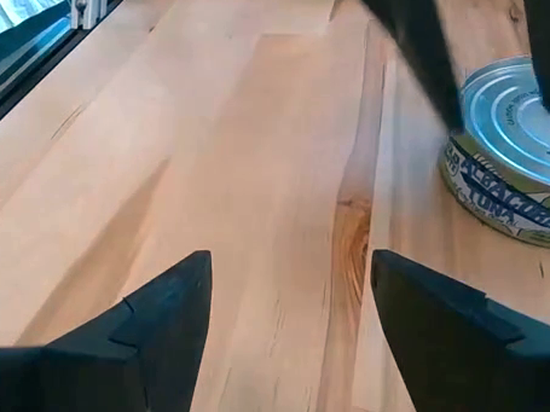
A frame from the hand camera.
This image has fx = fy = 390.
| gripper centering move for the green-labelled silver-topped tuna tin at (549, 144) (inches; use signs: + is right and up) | [3.7, 1.0] |
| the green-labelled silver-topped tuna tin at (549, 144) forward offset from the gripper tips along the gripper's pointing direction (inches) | 1.7 |
